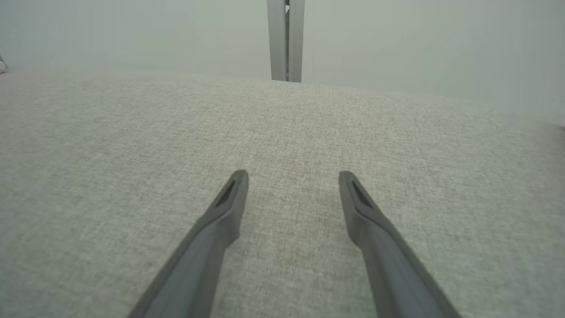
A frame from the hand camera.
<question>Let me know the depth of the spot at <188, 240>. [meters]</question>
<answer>Around 0.070 m</answer>
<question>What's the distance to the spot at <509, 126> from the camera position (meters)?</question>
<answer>Around 0.171 m</answer>
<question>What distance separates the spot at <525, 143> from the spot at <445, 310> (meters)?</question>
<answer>Around 0.175 m</answer>
